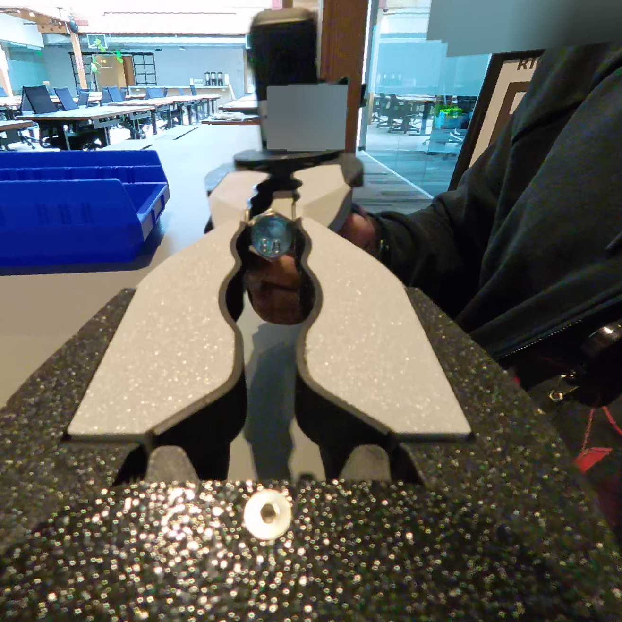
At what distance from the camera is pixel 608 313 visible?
0.701 ft

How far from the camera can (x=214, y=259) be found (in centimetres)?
10.2

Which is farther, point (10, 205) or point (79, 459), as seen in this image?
point (10, 205)

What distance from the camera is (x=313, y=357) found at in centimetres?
8.0

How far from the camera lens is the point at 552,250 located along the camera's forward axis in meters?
0.250

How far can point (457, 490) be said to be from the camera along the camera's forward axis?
64 mm

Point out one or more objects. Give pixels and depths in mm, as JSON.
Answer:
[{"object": "steel bolt", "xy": [270, 242], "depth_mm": 127}, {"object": "blue plastic bin", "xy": [15, 211], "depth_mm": 362}]

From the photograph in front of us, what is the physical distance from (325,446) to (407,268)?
0.982 feet

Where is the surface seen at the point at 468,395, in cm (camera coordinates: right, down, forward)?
(2.8, 1.5, 7.7)

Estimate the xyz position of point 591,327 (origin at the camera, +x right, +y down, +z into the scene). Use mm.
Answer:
(146, 5, 222)

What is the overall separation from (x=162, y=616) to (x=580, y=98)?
1.193ft

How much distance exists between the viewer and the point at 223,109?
3.919m

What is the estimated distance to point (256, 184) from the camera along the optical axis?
190mm

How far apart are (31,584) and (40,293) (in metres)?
0.402

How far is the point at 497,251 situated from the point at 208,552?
1.030ft

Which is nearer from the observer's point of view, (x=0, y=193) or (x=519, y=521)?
(x=519, y=521)

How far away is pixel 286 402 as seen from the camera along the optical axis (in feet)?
0.869
